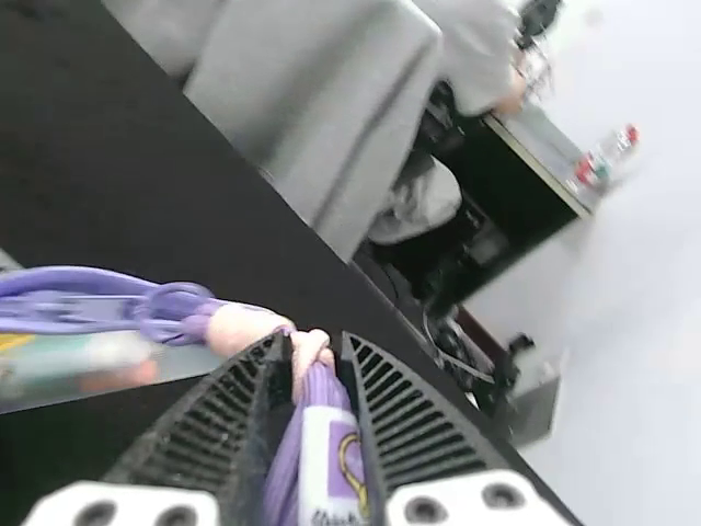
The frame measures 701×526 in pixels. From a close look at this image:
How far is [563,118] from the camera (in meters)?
1.589

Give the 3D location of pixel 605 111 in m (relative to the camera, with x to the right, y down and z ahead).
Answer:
(0.796, -0.452, 1.515)

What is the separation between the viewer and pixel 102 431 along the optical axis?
321mm

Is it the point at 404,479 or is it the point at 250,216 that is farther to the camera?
the point at 250,216

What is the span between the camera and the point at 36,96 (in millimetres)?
449

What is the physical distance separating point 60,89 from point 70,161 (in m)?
0.093

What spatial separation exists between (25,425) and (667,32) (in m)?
1.660

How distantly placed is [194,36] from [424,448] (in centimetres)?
68.5

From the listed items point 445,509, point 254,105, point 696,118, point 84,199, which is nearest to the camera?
point 445,509

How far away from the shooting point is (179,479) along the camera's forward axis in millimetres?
81

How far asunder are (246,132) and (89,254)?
1.157 feet

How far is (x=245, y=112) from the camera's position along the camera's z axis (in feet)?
2.210

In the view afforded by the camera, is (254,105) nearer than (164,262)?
No

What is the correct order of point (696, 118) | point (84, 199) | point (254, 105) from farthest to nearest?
point (696, 118) → point (254, 105) → point (84, 199)

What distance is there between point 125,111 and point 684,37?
1464mm

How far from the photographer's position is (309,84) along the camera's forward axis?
2.172 ft

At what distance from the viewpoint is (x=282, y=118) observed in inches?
27.05

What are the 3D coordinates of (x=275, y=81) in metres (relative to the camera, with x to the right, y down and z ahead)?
(-0.089, -0.234, 0.651)

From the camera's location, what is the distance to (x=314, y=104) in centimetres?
68.2

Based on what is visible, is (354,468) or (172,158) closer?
(354,468)

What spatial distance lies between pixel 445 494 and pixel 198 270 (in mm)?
390

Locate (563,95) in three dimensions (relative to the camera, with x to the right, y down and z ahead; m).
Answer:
(0.693, -0.517, 1.568)

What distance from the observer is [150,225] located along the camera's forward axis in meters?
0.438
